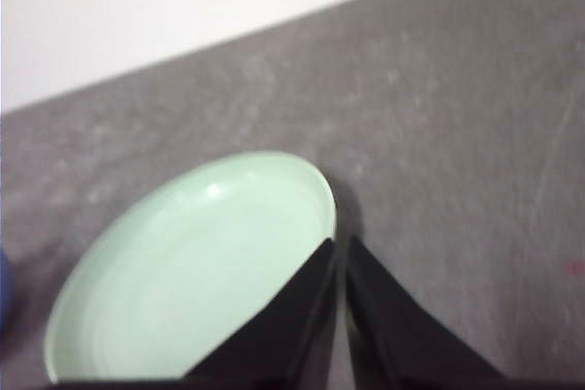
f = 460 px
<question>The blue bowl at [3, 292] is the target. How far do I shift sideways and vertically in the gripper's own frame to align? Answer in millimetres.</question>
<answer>Left by 245 millimetres / down by 154 millimetres</answer>
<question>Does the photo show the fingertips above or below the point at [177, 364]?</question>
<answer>Above</answer>
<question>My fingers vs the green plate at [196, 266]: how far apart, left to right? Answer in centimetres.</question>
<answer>Left by 10.1 centimetres</answer>
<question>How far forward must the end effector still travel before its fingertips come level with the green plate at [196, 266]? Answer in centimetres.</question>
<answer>17.2 centimetres</answer>
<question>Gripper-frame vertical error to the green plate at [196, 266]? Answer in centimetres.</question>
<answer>Down by 13.1 centimetres</answer>
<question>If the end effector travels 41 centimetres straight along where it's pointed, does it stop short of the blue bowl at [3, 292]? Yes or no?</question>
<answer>No</answer>
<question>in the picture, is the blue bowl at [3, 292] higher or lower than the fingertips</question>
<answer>Lower</answer>
